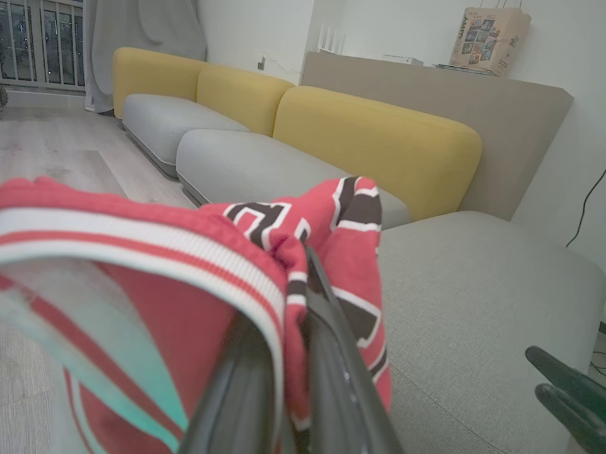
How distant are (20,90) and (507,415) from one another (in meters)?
3.790

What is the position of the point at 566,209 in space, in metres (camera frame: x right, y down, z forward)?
(1.130, -0.074, 1.309)

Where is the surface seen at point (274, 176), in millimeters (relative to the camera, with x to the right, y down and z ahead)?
(-107, -192, 1152)

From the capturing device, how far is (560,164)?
130.5cm

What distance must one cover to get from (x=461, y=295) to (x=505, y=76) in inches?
51.94

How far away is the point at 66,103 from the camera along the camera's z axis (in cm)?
277.4

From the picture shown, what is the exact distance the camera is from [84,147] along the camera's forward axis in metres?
1.991

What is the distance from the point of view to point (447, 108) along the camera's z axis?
1.433m

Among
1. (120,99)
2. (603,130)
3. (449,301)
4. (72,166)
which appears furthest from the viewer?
(120,99)

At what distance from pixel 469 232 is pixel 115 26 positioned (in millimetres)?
3334

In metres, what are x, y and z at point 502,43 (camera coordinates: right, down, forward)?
(0.886, -0.820, 1.328)

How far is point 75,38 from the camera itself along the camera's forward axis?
2739mm

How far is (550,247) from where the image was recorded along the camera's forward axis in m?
1.074

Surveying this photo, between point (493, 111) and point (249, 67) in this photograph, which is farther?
point (249, 67)

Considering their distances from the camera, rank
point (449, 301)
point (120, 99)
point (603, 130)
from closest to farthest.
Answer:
point (449, 301)
point (603, 130)
point (120, 99)

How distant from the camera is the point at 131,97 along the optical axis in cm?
225.4

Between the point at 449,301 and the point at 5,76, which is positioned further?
the point at 5,76

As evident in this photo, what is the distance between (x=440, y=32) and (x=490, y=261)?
1.485 meters

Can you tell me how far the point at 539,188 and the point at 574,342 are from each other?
1.009m

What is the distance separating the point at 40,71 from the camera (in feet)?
8.794

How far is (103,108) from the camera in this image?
2.844 metres

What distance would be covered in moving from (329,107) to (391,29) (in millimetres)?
796

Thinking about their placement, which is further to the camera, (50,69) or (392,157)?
(50,69)
